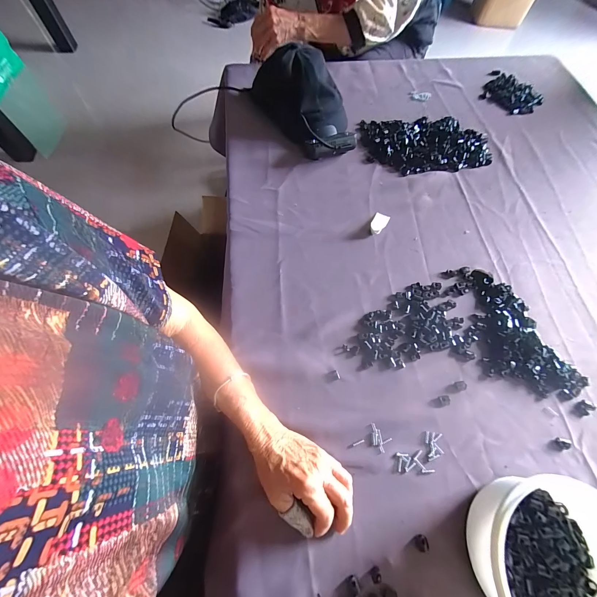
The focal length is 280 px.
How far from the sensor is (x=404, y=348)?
16.25 inches

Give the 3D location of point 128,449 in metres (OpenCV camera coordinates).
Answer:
(-0.143, 0.127, 0.231)

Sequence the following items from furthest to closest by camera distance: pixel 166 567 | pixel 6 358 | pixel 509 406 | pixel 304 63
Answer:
pixel 304 63
pixel 509 406
pixel 166 567
pixel 6 358

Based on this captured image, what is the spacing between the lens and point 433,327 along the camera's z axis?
42.8 centimetres

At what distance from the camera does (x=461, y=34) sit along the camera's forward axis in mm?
1691

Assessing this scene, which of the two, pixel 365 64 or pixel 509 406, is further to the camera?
pixel 365 64

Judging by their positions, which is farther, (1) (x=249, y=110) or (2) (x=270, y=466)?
(1) (x=249, y=110)

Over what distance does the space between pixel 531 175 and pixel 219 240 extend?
0.77 meters

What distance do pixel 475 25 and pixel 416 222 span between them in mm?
2068

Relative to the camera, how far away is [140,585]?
24.4cm

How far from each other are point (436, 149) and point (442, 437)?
53.9 centimetres

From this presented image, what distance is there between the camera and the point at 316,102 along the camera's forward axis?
0.54m

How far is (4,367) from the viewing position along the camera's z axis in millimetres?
156

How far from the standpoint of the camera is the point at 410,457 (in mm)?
360

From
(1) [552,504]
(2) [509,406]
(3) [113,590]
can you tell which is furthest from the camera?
(2) [509,406]

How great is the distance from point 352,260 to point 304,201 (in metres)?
0.15

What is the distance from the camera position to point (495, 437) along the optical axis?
37.0cm

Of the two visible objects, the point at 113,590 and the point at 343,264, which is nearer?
the point at 113,590

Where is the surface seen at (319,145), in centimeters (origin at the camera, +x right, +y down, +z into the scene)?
(4.1, -29.9, 53.7)

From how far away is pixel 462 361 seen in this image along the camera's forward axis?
410 millimetres

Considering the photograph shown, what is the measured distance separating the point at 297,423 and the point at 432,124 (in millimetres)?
653

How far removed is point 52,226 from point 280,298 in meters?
0.29

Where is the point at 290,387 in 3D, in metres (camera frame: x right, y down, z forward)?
(-0.011, 0.126, 0.392)
